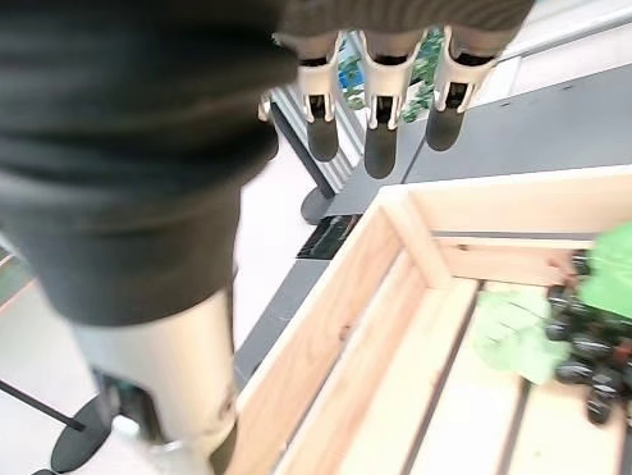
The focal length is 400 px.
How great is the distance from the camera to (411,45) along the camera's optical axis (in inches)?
4.80

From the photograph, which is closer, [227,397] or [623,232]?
[227,397]

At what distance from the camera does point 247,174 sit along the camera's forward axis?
2.44 inches

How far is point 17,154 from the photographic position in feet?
0.169

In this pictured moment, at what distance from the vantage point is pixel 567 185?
11.14 inches

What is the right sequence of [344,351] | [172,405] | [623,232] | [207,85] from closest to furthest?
1. [207,85]
2. [172,405]
3. [623,232]
4. [344,351]

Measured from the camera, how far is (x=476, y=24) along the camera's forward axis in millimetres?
77

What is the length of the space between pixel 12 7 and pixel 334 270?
0.328 meters

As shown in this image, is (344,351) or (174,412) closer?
(174,412)

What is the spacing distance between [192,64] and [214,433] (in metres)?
0.067

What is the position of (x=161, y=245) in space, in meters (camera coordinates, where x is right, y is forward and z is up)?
(-0.023, 0.061, -0.001)

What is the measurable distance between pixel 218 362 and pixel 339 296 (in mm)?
291

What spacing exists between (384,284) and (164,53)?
0.369 m

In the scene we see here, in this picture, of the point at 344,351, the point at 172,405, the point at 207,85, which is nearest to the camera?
the point at 207,85

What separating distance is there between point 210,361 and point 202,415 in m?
0.011

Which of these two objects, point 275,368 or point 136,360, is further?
point 275,368

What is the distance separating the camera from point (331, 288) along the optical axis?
1.177 ft

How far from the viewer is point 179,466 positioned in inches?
3.10

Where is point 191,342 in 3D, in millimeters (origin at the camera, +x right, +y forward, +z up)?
(-22, 71, -18)

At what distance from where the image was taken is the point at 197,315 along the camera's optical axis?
7.0 cm

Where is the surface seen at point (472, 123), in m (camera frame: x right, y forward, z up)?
(0.321, 0.828, 0.232)

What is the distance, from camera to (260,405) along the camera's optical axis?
0.311 m
